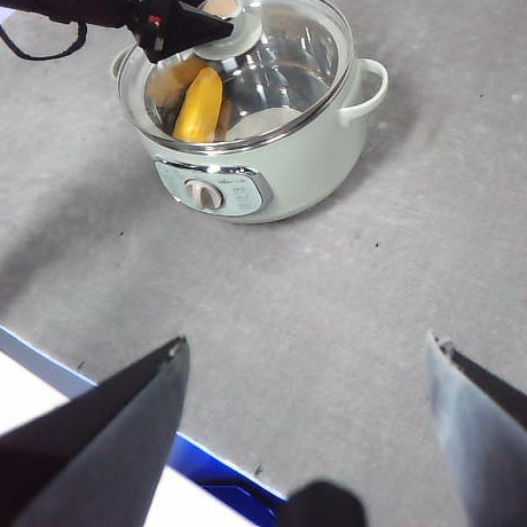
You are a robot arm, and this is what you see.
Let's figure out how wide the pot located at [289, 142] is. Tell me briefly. Probably around 223 millimeters.
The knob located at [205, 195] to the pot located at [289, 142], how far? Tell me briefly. Roughly 99 millimeters in a straight line.
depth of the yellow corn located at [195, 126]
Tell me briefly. I'd say 556 millimeters.
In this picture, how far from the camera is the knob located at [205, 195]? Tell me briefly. That's 499 millimeters.
